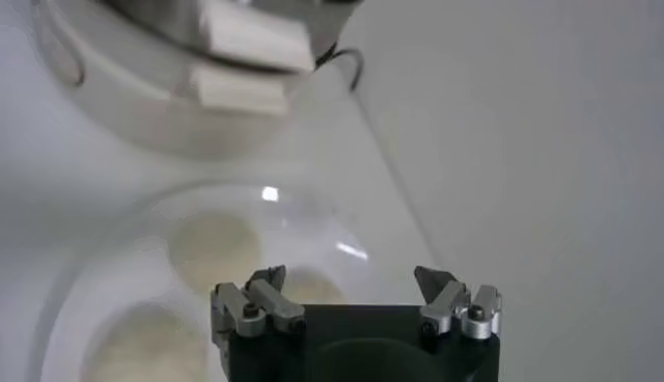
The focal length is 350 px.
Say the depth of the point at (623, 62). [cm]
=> 33.5cm
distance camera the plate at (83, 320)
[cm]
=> 24.9cm
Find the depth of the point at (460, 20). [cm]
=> 47.1cm
